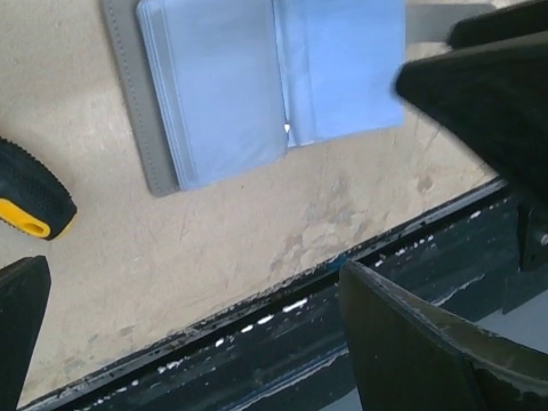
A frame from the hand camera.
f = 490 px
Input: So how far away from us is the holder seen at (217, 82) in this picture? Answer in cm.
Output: 23.3 centimeters or so.
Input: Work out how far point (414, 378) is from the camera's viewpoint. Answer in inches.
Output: It's roughly 3.8 inches from the lens.
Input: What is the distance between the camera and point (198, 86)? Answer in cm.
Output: The camera is 22.8 centimeters from point (198, 86).
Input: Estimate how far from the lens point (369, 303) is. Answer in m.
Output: Depth: 0.123 meters.
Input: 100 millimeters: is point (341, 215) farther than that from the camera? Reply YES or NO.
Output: YES
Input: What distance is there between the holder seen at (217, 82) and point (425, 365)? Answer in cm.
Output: That's roughly 17.4 centimeters.
